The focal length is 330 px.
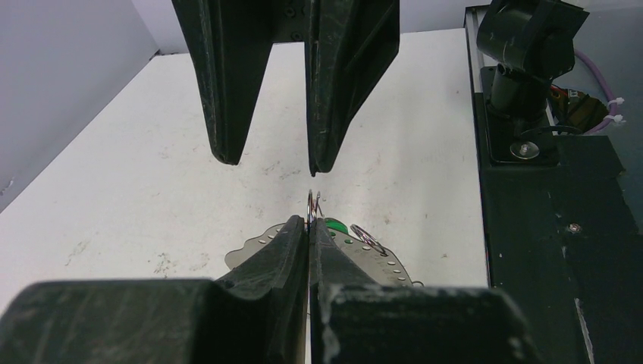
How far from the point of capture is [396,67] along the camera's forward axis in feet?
1.828

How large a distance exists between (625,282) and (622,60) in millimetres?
353

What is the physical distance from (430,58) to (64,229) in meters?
0.626

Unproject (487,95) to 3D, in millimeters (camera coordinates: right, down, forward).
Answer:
(234, -126, 453)

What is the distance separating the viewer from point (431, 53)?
566 millimetres

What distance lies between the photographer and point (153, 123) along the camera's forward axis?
0.599 m

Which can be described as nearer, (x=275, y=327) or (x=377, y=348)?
(x=377, y=348)

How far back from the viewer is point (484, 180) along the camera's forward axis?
1.220ft

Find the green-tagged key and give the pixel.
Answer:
[334, 224]

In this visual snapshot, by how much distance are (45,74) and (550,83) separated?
818 mm

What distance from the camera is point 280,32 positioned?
0.560 ft

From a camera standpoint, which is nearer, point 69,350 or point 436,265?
point 69,350

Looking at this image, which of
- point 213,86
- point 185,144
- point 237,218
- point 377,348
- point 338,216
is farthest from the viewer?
point 185,144

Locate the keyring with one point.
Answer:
(312, 203)

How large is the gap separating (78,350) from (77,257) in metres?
0.497

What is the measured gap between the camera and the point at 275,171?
45.2cm

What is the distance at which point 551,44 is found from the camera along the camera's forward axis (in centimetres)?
32.0

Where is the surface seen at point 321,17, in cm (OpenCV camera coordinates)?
(0.1, -6.0, 11.6)

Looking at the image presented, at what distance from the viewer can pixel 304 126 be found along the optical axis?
504mm
